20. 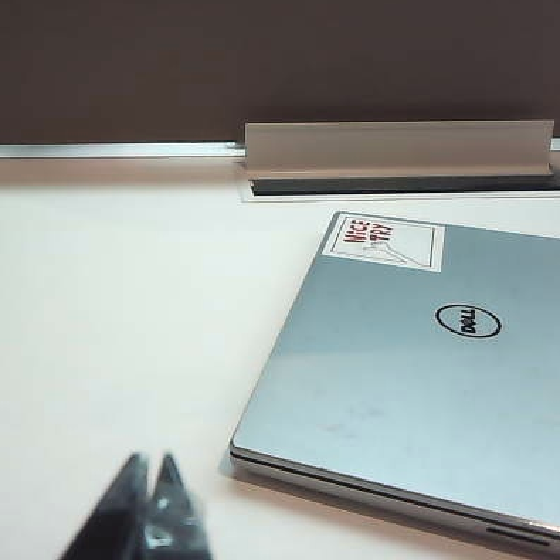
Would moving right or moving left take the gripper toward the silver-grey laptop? right
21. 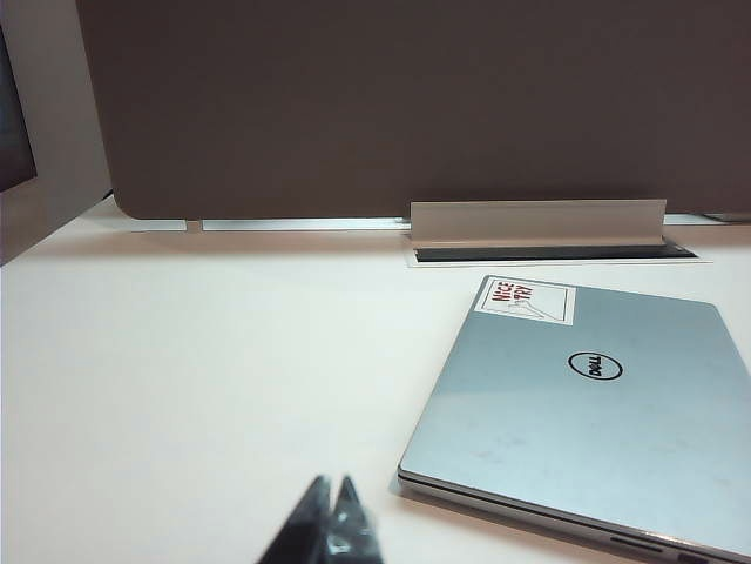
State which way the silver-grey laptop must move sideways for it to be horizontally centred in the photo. left
